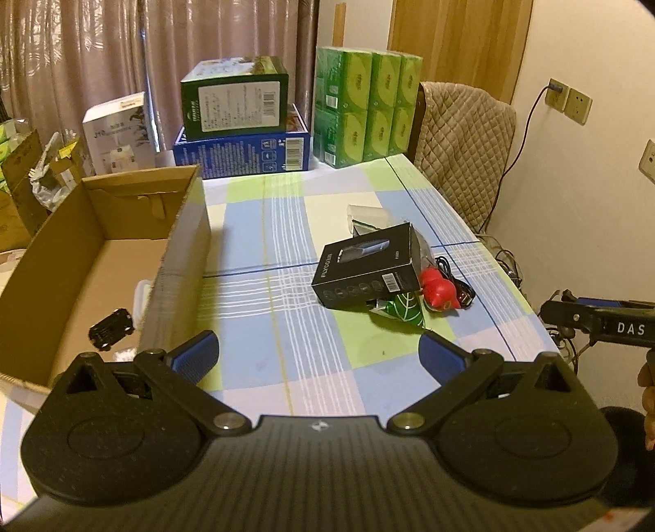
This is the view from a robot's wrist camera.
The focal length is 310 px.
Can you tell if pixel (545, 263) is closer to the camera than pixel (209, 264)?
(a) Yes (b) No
(b) No
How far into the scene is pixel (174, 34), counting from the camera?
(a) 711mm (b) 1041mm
(b) 1041mm
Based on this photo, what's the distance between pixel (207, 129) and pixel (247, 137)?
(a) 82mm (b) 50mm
(a) 82mm
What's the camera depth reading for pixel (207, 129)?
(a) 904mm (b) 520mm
(b) 520mm
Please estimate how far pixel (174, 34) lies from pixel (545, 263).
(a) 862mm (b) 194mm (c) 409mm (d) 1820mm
(d) 1820mm
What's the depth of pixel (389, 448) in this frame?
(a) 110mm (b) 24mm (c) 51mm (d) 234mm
(c) 51mm
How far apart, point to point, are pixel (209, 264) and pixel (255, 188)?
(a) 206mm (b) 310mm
(a) 206mm
